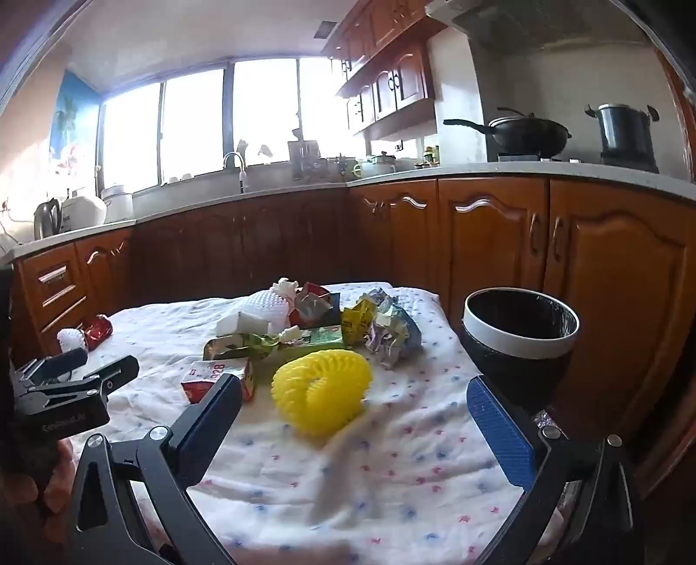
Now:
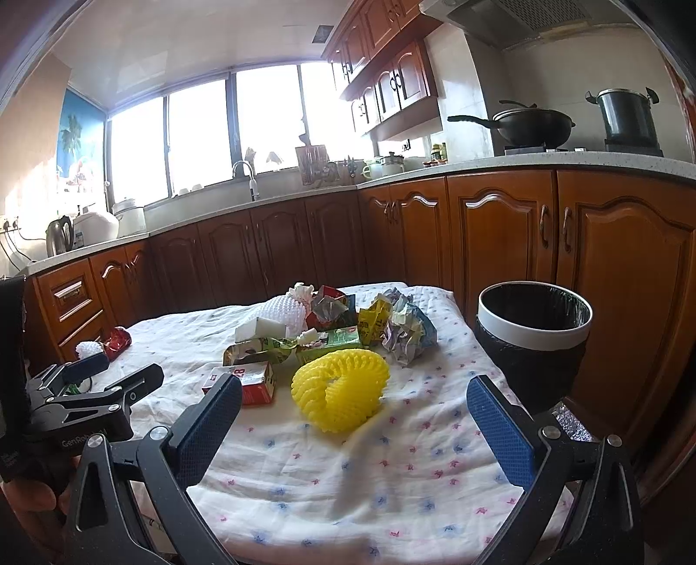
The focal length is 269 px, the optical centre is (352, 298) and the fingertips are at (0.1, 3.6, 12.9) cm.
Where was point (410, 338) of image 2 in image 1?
[394, 340]
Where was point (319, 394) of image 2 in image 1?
[300, 395]
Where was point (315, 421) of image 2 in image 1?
[295, 422]
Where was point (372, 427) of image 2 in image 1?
[353, 430]
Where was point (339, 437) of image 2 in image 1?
[319, 439]
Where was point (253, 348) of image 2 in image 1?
[234, 343]
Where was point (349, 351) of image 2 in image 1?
[332, 352]
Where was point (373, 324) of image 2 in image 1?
[357, 325]
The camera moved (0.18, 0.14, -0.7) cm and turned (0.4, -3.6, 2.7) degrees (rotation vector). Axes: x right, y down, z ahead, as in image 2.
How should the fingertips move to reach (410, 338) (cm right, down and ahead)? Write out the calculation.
Same point in image 1: (394, 340)
Lens distortion: small
With the camera's turn undone = (394, 340) rotated by (-0.4, 3.6, -2.7) degrees = (414, 340)
Parallax in x = 414 − 410 = 4 px, too small to triangulate
Estimated depth ≈ 32.2 cm
Right of the camera ≈ 7.1 cm
Down from the camera ≈ 4.9 cm
Offset = (right, down, depth) − fingertips = (7.1, 4.9, 32.2) − (0.1, 3.6, 12.9) = (7.0, 1.3, 19.3) cm
Between the fingers? no
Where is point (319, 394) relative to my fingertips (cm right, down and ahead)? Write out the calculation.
Same point in image 1: (300, 395)
Lens distortion: small
With the camera's turn undone = (300, 395) rotated by (-0.4, 3.6, -2.7) degrees = (322, 398)
Parallax in y = 398 − 394 = 4 px, too small to triangulate
Estimated depth ≈ 22.4 cm
Right of the camera ≈ -2.9 cm
Down from the camera ≈ 8.5 cm
Offset = (right, down, depth) − fingertips = (-2.9, 8.5, 22.4) − (0.1, 3.6, 12.9) = (-3.0, 4.9, 9.5) cm
Between the fingers? no
